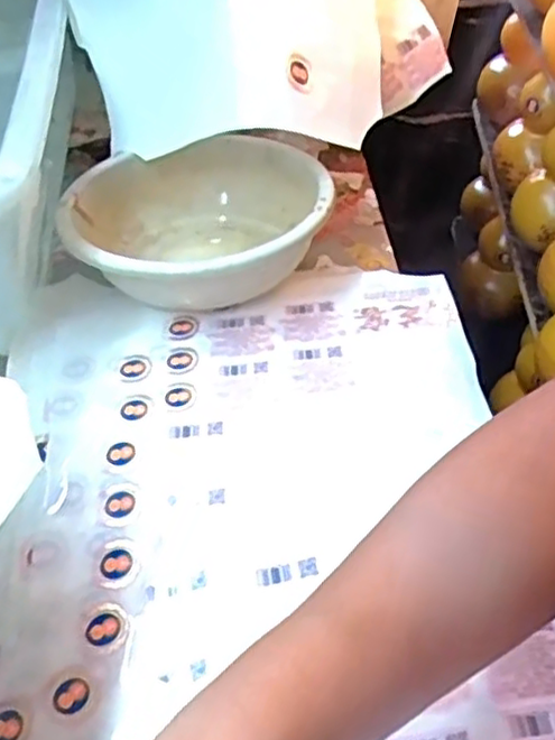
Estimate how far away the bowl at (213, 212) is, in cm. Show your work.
Edges: (61, 242), (334, 188)
Real span ~ 21.2 cm
Apparent span = sqrt((334 - 61)**2 + (242 - 188)**2) = 278 px
Focal length ~ 750 px
Depth = focal length * real span / apparent span = 750 * 21.2 / 278 = 57.2 cm
